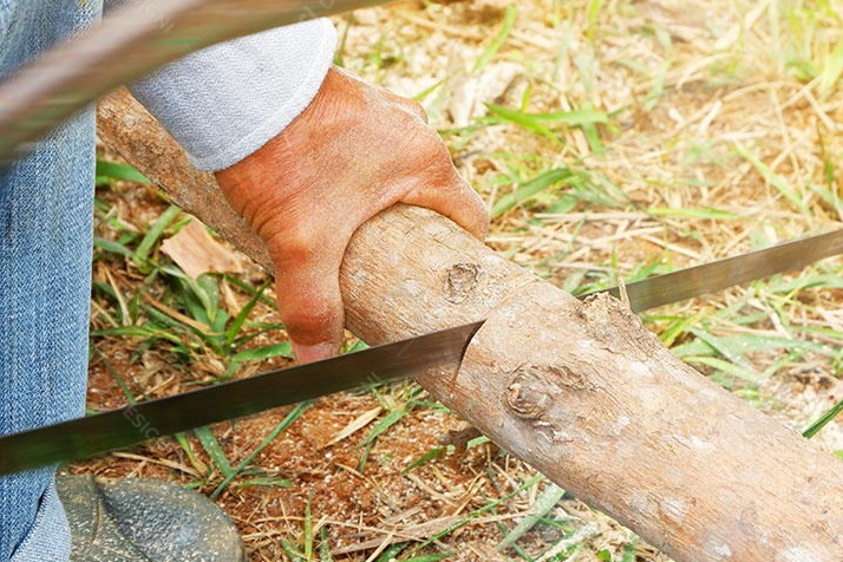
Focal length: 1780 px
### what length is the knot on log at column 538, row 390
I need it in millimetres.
approximately 36 millimetres

